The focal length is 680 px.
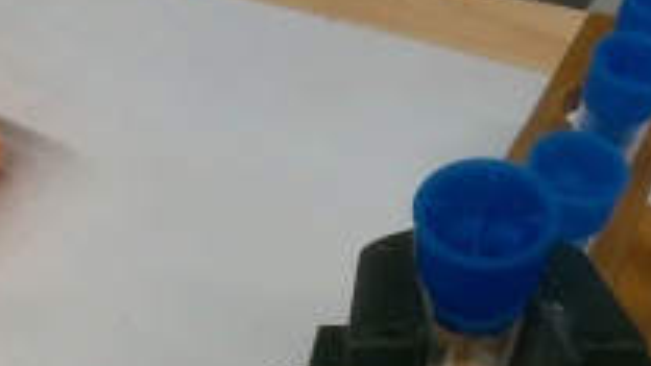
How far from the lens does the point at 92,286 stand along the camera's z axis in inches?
10.25

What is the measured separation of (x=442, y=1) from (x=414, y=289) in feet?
1.215

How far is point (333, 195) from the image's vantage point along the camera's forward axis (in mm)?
281

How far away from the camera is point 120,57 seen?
14.56 inches

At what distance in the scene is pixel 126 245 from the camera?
0.273m

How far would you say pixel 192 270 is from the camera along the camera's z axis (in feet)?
0.853

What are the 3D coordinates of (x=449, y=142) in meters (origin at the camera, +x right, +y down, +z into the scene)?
(0.055, -0.017, 0.298)

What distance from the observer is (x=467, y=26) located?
400 millimetres

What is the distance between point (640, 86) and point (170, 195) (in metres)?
0.210

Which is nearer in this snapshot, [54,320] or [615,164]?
[615,164]

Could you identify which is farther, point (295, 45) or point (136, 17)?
point (136, 17)

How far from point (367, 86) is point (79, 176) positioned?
13.5cm

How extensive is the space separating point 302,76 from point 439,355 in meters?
0.275

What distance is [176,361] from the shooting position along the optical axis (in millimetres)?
231

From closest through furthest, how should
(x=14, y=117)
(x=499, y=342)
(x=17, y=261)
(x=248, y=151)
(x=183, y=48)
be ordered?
(x=499, y=342), (x=17, y=261), (x=248, y=151), (x=14, y=117), (x=183, y=48)

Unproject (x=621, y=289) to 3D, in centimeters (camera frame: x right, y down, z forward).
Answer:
(9.8, 3.5, 21.3)

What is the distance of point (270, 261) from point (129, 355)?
60 mm

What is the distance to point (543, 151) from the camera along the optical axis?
9.9 centimetres

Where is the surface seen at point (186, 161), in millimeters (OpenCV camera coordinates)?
(-59, -9, 306)

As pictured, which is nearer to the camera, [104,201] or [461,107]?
[104,201]

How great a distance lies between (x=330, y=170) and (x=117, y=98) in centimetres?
11.9

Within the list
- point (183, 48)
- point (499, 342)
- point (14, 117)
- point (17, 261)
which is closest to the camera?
point (499, 342)

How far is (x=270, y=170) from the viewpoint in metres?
0.296
